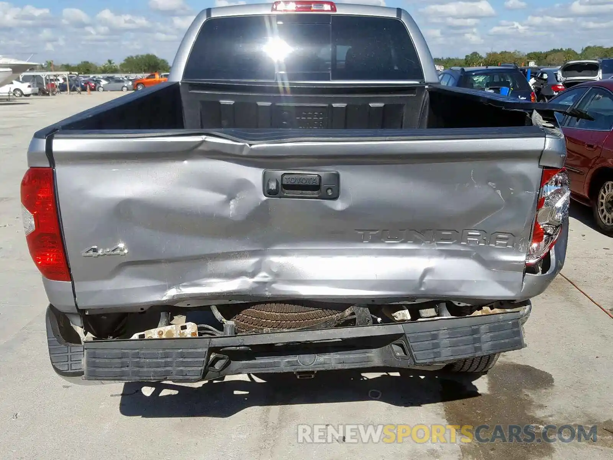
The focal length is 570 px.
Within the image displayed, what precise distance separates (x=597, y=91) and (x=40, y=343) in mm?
6648

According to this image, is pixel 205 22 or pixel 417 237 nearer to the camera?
pixel 417 237

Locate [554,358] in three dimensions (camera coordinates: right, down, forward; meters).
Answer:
(1.72, 0.89, 3.92)

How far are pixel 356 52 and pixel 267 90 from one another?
797 mm

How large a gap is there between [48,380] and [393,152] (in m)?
2.79

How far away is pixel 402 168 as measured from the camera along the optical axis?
2.42 meters

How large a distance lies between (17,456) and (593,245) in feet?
19.1

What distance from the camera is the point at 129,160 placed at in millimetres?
2365

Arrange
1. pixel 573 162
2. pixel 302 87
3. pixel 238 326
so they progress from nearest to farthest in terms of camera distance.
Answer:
1. pixel 238 326
2. pixel 302 87
3. pixel 573 162

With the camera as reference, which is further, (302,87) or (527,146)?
(302,87)

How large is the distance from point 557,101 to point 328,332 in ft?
22.4

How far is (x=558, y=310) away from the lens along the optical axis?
4680 millimetres

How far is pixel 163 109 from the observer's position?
4184 mm

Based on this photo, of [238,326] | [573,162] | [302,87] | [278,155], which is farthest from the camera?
[573,162]

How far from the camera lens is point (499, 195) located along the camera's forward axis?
246cm

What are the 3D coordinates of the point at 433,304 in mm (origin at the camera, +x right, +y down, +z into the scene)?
(625, 368, 2781)

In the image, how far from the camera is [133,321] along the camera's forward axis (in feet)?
9.64

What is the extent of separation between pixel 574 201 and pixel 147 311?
7184 mm

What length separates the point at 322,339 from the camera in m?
2.58

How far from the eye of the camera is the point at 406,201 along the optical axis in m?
2.46

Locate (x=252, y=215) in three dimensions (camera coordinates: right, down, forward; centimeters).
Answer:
(-23, -6, 245)

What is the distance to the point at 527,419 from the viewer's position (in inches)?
127

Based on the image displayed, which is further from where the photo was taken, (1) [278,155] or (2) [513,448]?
(2) [513,448]
